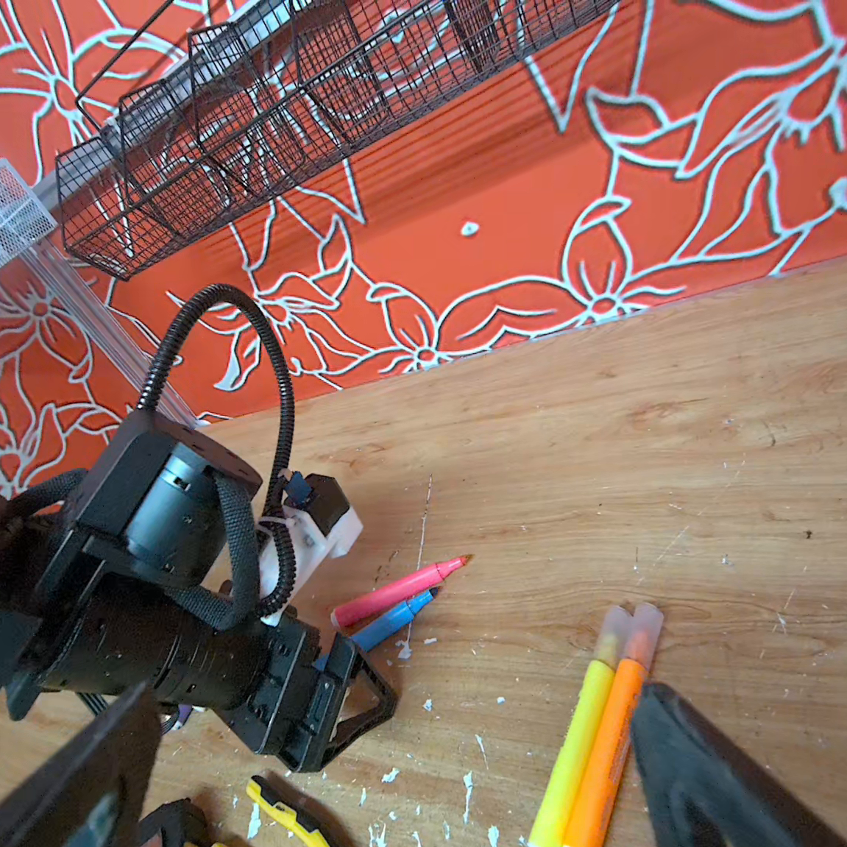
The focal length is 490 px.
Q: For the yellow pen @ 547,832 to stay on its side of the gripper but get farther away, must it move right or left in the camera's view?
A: Right
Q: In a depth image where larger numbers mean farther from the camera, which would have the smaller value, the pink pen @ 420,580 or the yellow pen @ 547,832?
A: The yellow pen
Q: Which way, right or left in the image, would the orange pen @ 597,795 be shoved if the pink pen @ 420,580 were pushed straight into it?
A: Right
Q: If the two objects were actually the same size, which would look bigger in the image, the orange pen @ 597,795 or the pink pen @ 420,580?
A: The orange pen
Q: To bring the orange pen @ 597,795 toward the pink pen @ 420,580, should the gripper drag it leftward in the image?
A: Yes
